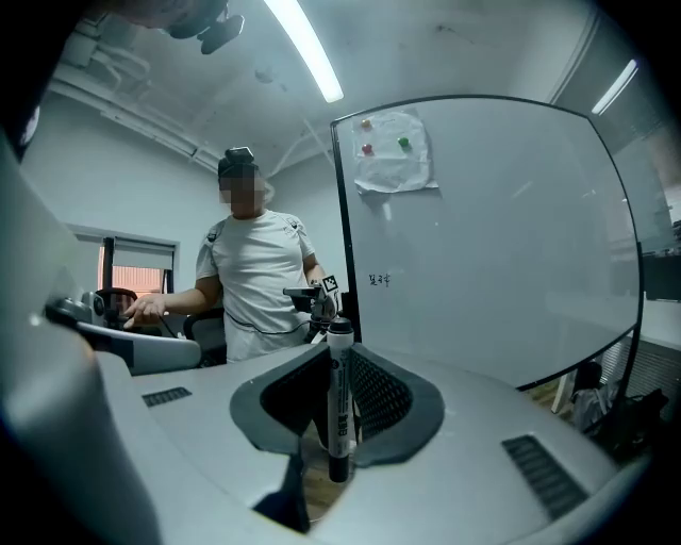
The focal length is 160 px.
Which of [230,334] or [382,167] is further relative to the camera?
[230,334]

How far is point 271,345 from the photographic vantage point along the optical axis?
0.56m

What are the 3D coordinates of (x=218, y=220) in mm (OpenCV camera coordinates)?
(-1708, -685, 1898)

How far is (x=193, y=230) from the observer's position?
1556mm

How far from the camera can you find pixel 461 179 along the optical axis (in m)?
0.30

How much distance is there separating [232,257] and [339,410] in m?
0.64

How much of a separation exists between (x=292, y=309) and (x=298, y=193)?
2.46 metres

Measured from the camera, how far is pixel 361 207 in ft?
1.30

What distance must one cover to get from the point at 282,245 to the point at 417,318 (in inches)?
22.25

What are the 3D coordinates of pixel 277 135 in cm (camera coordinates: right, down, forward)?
(-100.2, -212.8, 202.5)

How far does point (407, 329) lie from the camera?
1.144ft

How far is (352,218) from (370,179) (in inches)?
4.64

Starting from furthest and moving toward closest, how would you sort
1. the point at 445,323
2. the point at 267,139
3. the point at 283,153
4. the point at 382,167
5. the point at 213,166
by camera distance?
the point at 283,153 → the point at 267,139 → the point at 213,166 → the point at 382,167 → the point at 445,323

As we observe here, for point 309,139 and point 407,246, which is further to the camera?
point 309,139

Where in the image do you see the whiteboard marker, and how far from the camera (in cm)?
(338, 414), 9.6 cm

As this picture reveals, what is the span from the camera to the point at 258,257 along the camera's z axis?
1.928 feet

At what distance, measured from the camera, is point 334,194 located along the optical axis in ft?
7.67

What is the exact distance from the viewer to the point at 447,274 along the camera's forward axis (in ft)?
1.05
